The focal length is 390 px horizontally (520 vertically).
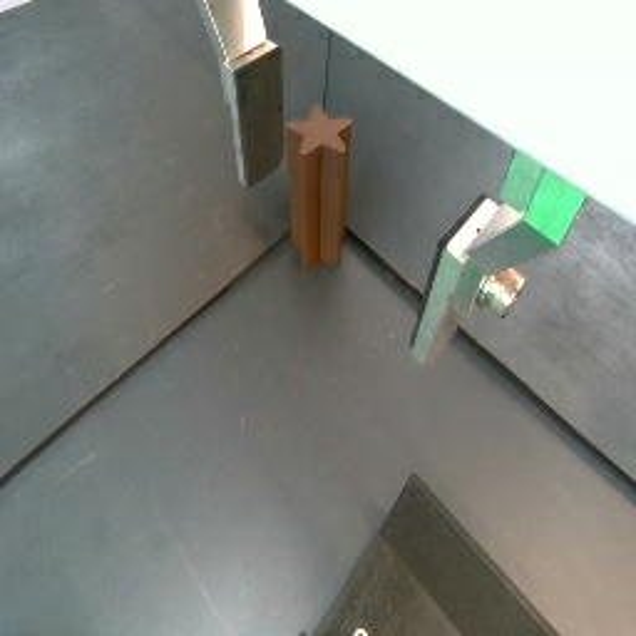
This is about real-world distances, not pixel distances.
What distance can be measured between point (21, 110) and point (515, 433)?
1.355 feet

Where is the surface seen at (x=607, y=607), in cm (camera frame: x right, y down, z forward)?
(19.2, 13.9, 25.0)

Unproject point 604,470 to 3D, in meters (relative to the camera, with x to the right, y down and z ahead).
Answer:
(0.222, 0.085, 0.290)

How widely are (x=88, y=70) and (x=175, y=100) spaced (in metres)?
0.07

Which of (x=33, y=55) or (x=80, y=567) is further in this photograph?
(x=33, y=55)

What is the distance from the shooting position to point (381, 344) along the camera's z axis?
34.3 centimetres

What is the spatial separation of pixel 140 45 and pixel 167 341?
18.6 cm

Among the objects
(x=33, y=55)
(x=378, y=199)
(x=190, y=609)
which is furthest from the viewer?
(x=378, y=199)

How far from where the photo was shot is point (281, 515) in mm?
276

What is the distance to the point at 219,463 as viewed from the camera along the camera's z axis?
0.964ft

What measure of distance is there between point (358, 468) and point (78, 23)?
0.33 metres

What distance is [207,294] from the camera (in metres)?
0.35

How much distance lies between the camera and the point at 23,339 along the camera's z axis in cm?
28.4

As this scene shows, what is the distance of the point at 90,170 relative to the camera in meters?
0.30

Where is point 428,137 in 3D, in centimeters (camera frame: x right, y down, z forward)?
(10.8, -12.6, 35.4)

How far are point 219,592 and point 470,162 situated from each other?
31.9 centimetres

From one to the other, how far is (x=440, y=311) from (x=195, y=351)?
26.3 centimetres

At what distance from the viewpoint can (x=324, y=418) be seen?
31.1 centimetres

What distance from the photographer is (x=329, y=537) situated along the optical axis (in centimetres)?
27.0

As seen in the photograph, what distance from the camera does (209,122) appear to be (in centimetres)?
34.8

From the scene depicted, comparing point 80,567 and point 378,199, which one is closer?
point 80,567

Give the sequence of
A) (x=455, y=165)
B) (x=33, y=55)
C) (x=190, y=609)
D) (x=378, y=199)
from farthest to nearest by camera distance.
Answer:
(x=378, y=199) → (x=455, y=165) → (x=33, y=55) → (x=190, y=609)

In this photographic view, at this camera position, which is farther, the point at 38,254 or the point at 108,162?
the point at 108,162
